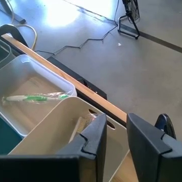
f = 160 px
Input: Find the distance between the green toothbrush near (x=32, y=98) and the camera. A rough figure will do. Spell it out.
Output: thirty-six centimetres
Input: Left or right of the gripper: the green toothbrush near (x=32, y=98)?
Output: left
